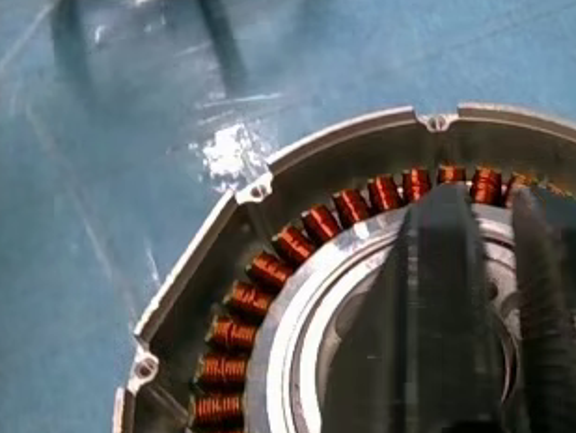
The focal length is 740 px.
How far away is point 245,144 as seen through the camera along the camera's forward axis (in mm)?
179

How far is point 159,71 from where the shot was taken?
198 millimetres

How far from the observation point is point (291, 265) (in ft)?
0.423

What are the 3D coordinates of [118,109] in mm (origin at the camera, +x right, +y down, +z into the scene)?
(-43, -28, 194)

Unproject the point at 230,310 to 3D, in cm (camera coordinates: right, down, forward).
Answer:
(-0.9, 1.5, 12.6)

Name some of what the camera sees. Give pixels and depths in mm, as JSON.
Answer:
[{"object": "motor housing", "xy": [308, 353], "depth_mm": 111}]

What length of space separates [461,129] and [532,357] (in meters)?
0.061

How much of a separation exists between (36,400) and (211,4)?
0.113 m

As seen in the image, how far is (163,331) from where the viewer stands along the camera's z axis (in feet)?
0.401

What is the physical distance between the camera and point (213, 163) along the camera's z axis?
6.99 inches

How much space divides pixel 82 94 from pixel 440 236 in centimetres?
14.1

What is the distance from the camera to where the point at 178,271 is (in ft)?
0.405

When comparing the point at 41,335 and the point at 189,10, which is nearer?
the point at 41,335

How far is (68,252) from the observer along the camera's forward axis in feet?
0.565

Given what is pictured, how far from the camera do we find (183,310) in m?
0.124

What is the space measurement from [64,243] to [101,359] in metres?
0.031

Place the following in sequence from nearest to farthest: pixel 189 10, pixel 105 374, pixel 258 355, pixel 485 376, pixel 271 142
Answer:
1. pixel 485 376
2. pixel 258 355
3. pixel 105 374
4. pixel 271 142
5. pixel 189 10

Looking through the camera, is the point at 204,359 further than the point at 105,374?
No
